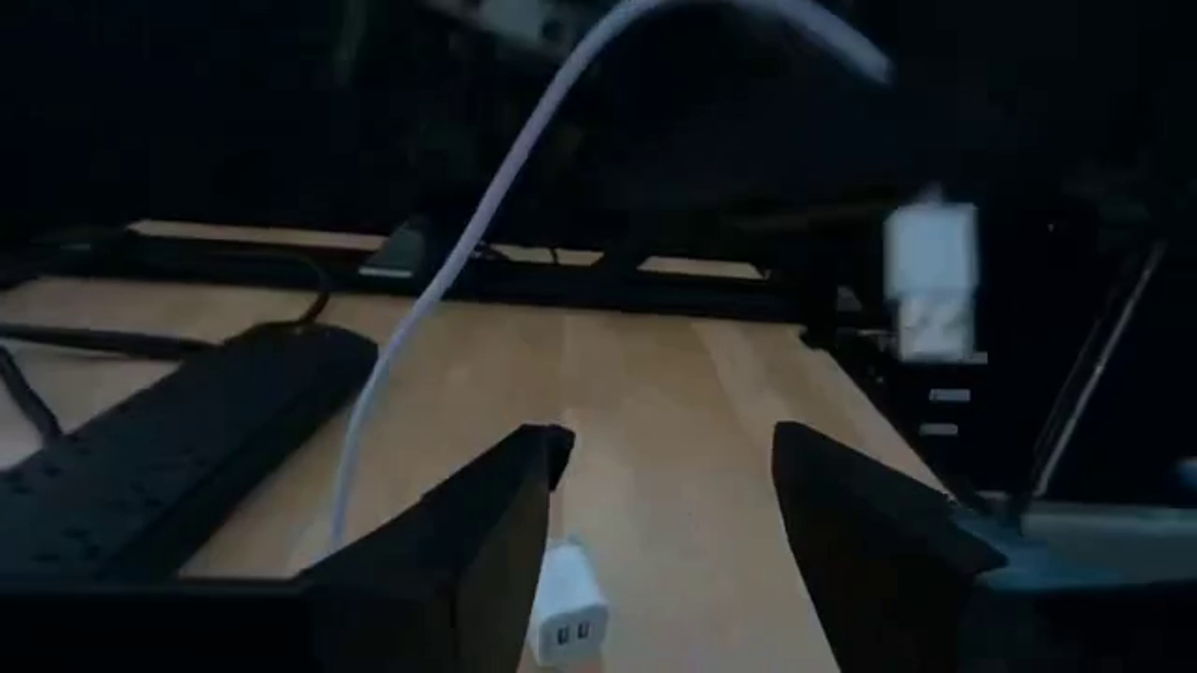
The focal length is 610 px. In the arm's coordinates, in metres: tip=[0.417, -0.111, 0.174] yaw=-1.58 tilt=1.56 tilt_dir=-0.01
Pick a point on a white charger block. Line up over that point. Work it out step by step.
White charger block: pixel (569, 612)
Where the gripper would land: below the picture
Offset right in the picture ~ -0.006 m
Offset up in the picture ~ 0.093 m
Picture right, in the arm's axes = (cos(yaw), sin(yaw)) = (cos(-1.58), sin(-1.58)) = (-0.009, -1.000)
Picture up, in the arm's axes = (-sin(yaw), cos(yaw)) = (1.000, -0.009)
Move = offset right * picture right + offset up * picture up = -0.006 * (-0.009, -1.000) + 0.093 * (1.000, -0.009) = (0.093, 0.005) m
New position = tip + move = (0.417, -0.111) + (0.093, 0.005) = (0.510, -0.106) m
Length of the move = sqrt(0.093**2 + 0.005**2) = 0.093 m
Already lined up (within 0.02 m)? 0.093 >= 0.02, so no
